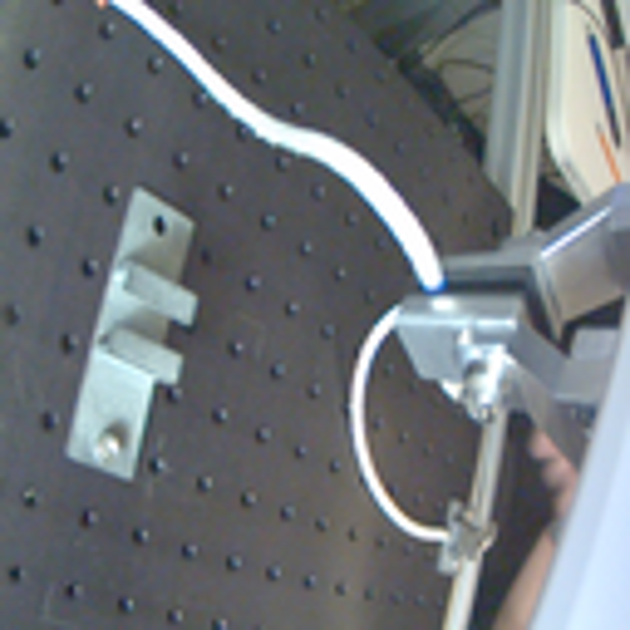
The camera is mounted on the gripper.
How far is point (371, 514) away from point (31, 169)? (Unit: inches) Format: JSON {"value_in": 9}
How far is point (31, 479) to point (415, 184)? (Unit: inches) Format: JSON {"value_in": 10}
Find the distance between point (150, 430) and point (179, 71). (Unit: inches) Format: JSON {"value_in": 5}
What's the distance from my viewpoint to point (179, 71)? (Unit: inches) Format: JSON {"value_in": 9}
If you measured from the camera, how much farther would point (371, 514) be than point (95, 263)? (Unit: inches) Format: JSON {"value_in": 4}
Is it point (415, 184) or point (150, 430) that's closer to the camera? Format: JSON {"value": "point (150, 430)"}
Depth of point (31, 169) from the viewer? (Unit: inches) Format: JSON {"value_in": 7}
Report the depth value at point (31, 479). (Unit: inches) Format: JSON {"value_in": 7}
